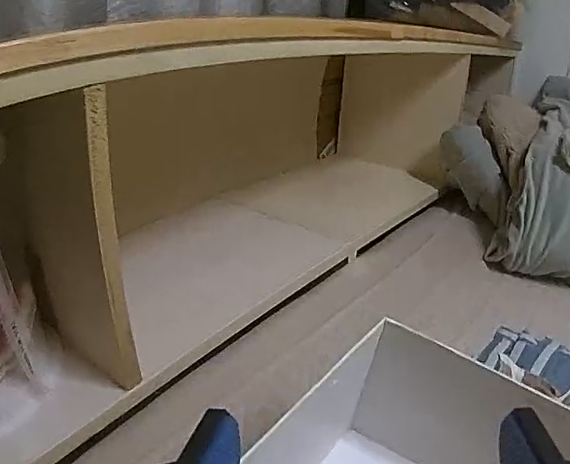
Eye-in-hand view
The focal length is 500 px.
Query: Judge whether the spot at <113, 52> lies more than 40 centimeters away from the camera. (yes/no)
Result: No
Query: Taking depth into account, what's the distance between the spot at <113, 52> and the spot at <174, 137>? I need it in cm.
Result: 38.8 centimeters
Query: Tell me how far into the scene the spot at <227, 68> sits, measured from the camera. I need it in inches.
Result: 28.1 inches
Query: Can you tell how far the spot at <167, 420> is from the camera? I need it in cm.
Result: 41.1 centimeters
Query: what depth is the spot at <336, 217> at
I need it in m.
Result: 0.735 meters
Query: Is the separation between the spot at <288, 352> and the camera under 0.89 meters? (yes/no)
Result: Yes
